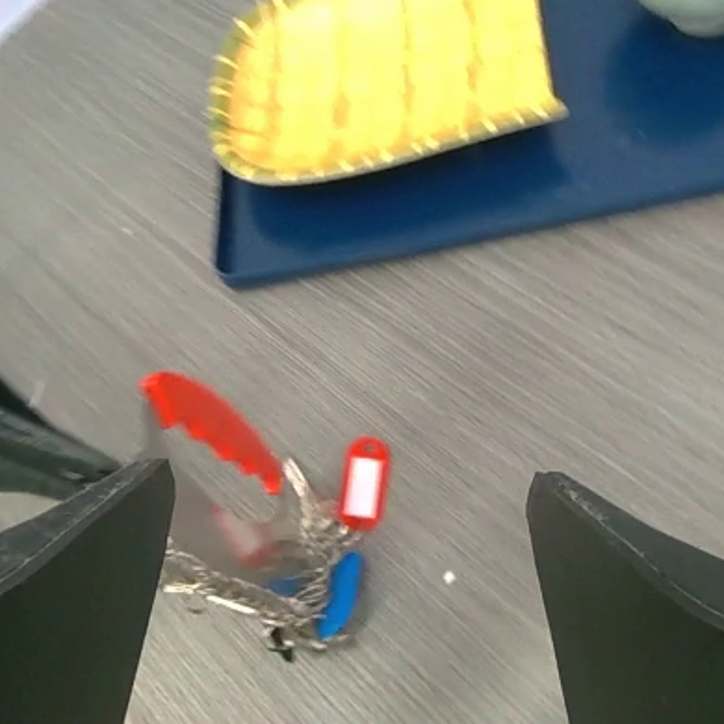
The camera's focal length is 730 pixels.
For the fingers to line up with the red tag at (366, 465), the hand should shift 0.006 metres to the right.
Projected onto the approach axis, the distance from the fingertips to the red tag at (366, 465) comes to 0.131 metres.
